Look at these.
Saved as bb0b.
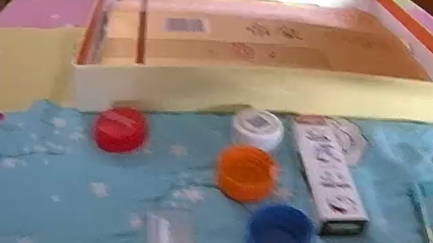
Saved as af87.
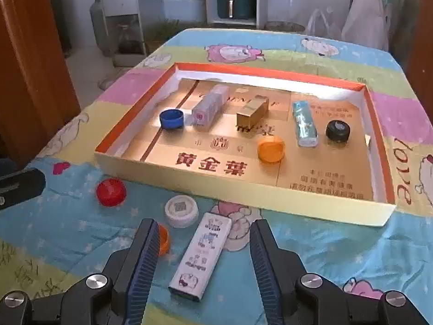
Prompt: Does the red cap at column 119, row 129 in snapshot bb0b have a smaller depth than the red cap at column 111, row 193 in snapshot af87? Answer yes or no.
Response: yes

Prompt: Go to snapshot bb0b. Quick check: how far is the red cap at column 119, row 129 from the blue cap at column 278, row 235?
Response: 10.4 cm

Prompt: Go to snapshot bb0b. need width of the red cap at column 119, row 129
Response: 3.2 cm

